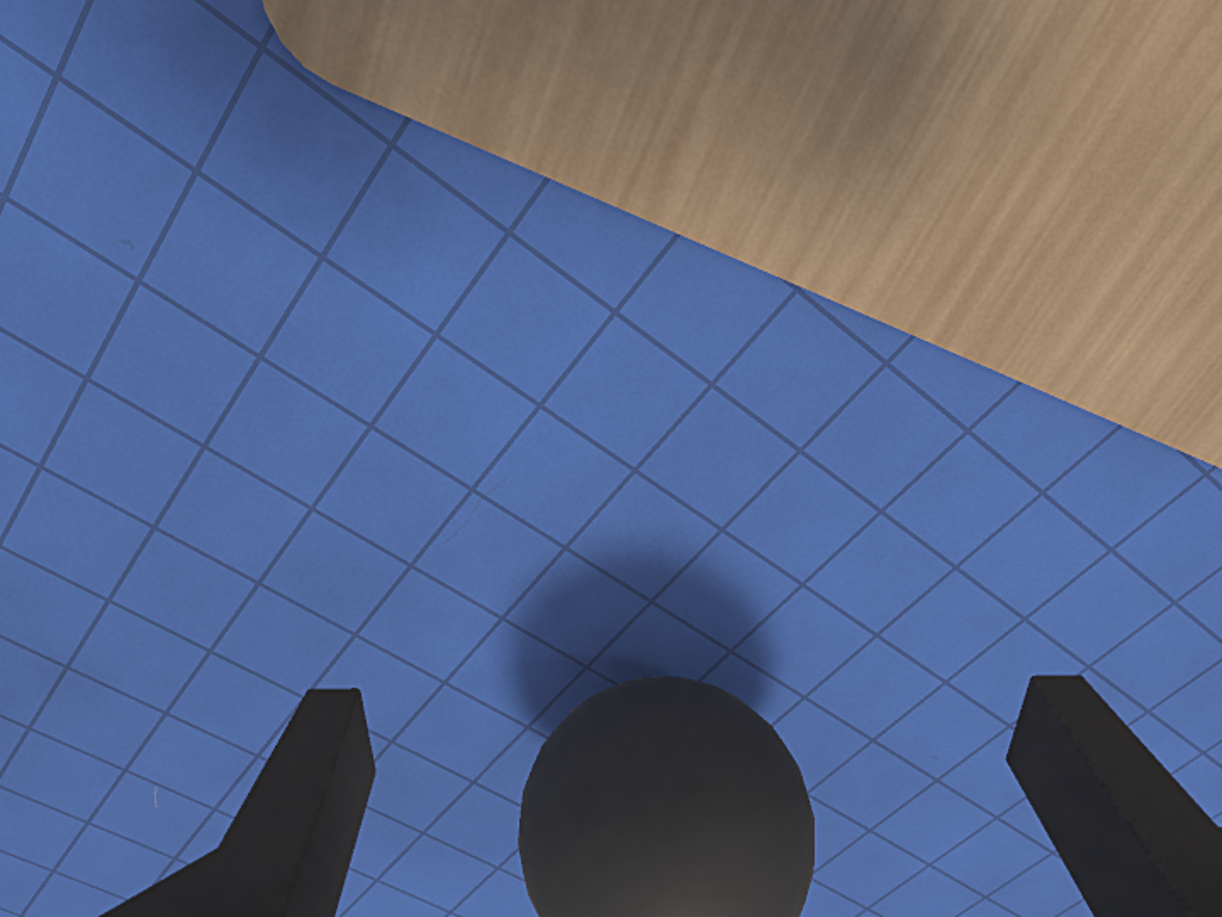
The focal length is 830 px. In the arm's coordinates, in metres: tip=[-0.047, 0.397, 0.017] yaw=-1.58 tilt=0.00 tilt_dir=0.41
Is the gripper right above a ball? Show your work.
Ball: pixel (666, 809)
Going straight down, the gripper lands at: (650, 421)
Offset right in the picture ≈ 0.001 m
Offset up in the picture ≈ -0.049 m
Picture right, in the arm's axes = (cos(yaw), sin(yaw)) = (cos(-1.58), sin(-1.58)) = (-0.009, -1.000)
Picture up, in the arm's axes = (-sin(yaw), cos(yaw)) = (1.000, -0.009)
Move = offset right × picture right + offset up × picture up = 0.001 × (-0.009, -1.000) + (-0.049) × (1.000, -0.009) = (-0.049, -0.001) m
Goal = tip + move = (-0.047, 0.397) + (-0.049, -0.001) = (-0.096, 0.396) m
Length of the move = √((-0.049)² + (-0.001)²) = 0.049 m
Lined up (within 0.02 m)? 0.049 ≥ 0.02, so no
